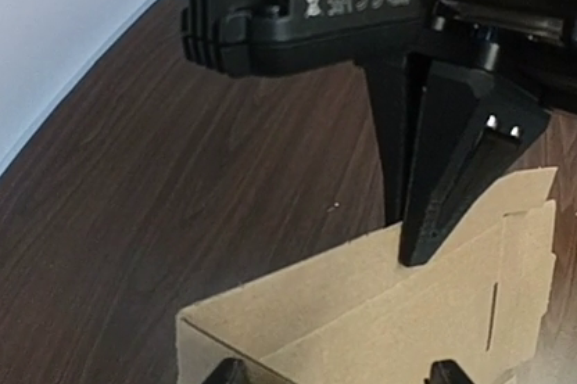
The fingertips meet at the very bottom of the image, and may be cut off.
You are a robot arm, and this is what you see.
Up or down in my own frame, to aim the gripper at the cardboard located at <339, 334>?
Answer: down
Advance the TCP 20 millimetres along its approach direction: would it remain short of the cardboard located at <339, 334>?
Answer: yes
